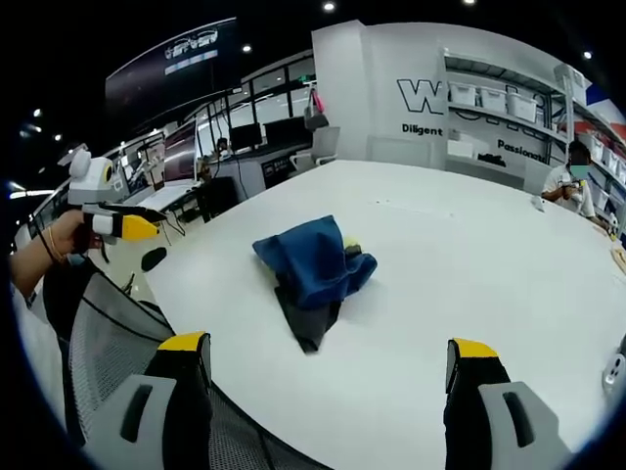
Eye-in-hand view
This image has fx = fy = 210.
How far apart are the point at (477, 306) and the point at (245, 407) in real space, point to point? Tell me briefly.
About 354mm.
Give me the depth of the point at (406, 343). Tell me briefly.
Looks like 231mm.
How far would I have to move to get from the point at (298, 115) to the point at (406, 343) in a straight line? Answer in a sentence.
My estimate is 4031mm.
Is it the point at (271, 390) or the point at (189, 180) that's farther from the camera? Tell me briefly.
The point at (189, 180), I'd say.
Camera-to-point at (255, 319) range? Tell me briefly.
Depth: 289mm.
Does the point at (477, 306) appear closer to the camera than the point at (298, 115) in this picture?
yep
